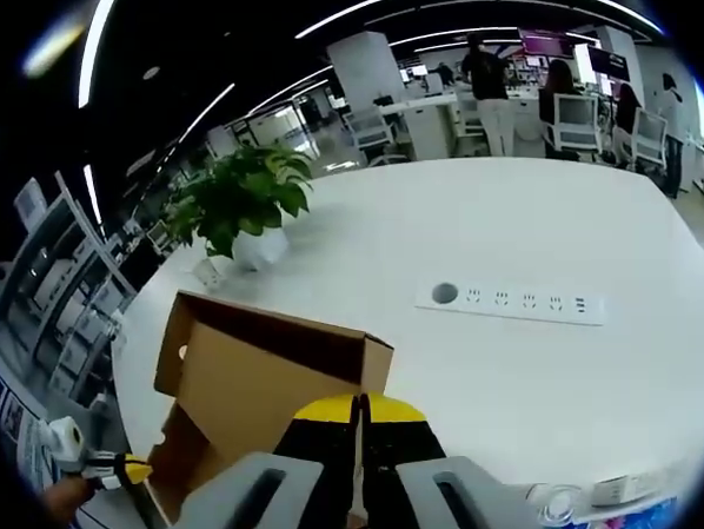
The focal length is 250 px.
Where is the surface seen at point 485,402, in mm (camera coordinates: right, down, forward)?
(147, 150, 215)

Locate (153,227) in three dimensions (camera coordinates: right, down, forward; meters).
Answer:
(-3.720, -0.742, 3.555)

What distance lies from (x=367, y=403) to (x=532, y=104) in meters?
2.946

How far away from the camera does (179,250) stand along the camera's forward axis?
4.146 ft

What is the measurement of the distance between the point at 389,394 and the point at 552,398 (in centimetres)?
20.0

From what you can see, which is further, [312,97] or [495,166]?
[312,97]

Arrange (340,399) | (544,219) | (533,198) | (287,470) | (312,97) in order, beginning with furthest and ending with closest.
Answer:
(312,97), (533,198), (544,219), (340,399), (287,470)

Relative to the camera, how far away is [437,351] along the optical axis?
0.289 m

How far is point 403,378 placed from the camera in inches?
10.98

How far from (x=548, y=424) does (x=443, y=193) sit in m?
0.547

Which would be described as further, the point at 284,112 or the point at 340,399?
the point at 284,112

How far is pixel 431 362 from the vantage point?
11.08 inches

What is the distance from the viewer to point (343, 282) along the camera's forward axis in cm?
46.1

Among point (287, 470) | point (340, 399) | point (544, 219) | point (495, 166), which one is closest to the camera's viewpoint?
point (287, 470)

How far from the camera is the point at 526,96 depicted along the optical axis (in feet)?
5.689

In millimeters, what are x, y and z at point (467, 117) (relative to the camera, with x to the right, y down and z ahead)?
(1258, -1649, 2191)

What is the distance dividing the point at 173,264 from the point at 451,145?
306.2 centimetres

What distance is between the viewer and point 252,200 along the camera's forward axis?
0.494 meters

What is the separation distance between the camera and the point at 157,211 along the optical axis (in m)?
4.486

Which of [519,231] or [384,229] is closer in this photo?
[519,231]

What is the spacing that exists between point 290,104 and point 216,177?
5.775 m

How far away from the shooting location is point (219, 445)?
178 millimetres

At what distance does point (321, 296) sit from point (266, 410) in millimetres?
299
